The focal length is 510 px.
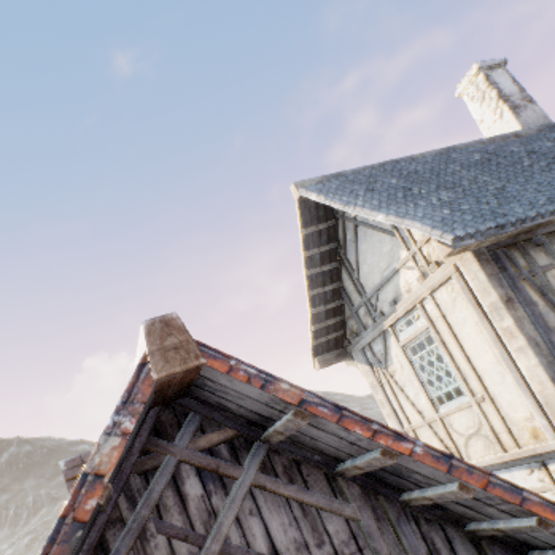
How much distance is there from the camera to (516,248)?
27.0ft

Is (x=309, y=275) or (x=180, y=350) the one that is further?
(x=309, y=275)

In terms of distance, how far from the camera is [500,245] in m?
8.11

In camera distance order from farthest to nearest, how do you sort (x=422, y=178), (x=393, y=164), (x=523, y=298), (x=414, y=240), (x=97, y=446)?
(x=393, y=164)
(x=422, y=178)
(x=414, y=240)
(x=523, y=298)
(x=97, y=446)

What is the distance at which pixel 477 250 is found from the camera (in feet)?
26.5

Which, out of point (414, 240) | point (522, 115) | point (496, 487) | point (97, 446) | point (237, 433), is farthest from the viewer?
point (522, 115)

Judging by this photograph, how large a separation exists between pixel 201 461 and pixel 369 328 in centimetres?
805

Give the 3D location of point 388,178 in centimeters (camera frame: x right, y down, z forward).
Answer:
(201, -175, 1042)

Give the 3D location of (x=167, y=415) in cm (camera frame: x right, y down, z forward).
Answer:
(-70, 88, 305)

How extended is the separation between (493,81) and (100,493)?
47.5 ft

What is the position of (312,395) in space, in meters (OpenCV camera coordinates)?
(0.18, 0.64, 2.71)

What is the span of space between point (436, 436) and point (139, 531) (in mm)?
7870

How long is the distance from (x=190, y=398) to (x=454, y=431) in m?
7.23

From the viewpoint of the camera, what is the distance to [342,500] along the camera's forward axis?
10.2 ft

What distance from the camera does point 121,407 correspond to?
2.36m

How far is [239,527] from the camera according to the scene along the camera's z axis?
2847 mm

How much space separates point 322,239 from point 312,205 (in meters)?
0.71

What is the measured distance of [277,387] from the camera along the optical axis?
2.65 meters

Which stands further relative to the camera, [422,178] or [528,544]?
[422,178]

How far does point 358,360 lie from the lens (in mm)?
11143

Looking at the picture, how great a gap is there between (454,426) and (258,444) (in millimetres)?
6918

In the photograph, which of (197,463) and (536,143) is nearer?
(197,463)

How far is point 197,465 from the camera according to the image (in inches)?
115
